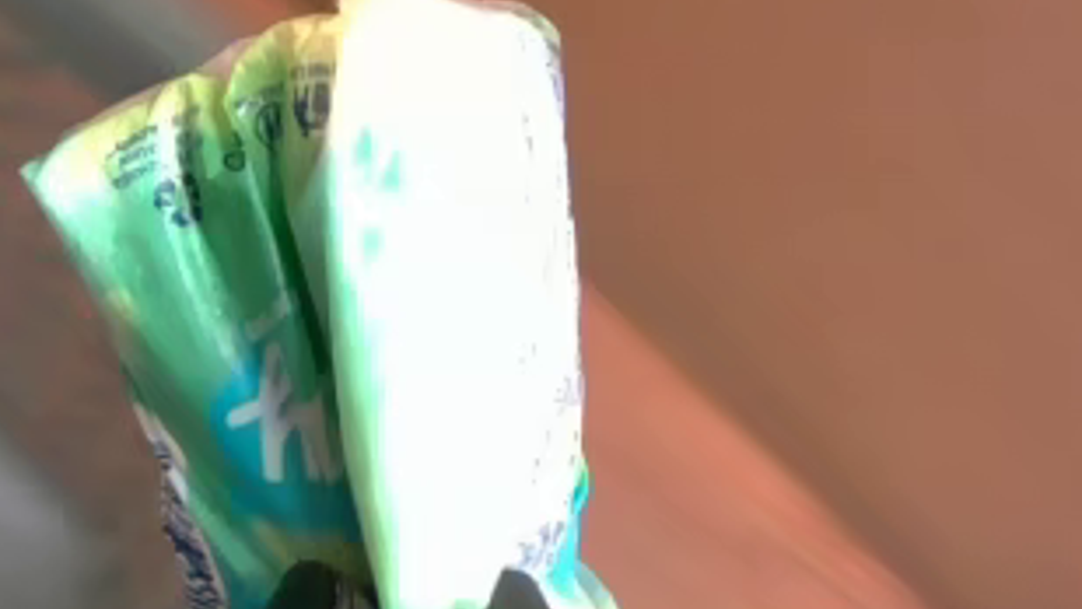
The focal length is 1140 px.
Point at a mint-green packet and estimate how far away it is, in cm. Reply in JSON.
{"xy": [309, 204], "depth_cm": 9.2}
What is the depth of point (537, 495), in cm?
9.6
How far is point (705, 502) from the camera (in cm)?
65.1
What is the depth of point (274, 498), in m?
0.101
